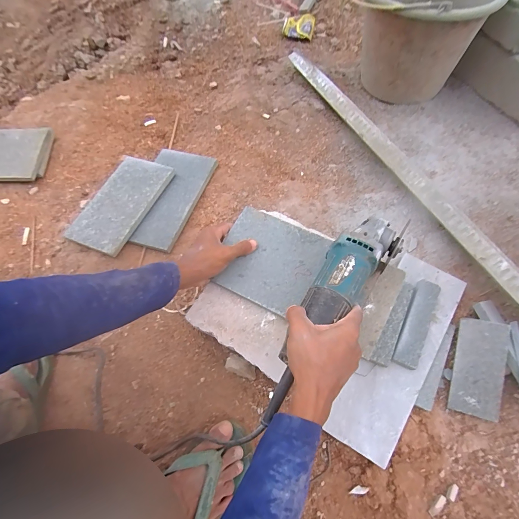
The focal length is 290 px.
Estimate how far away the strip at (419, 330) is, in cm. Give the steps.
Edge pixels: (431, 282), (403, 367)
True span: about 14.8 cm
Span in pixels = sqrt((431 - 403)^2 + (367 - 282)^2) = 89 px
Depth = focal length * true span / span in pixels = 290 * 14.8 / 89 = 48.2 cm
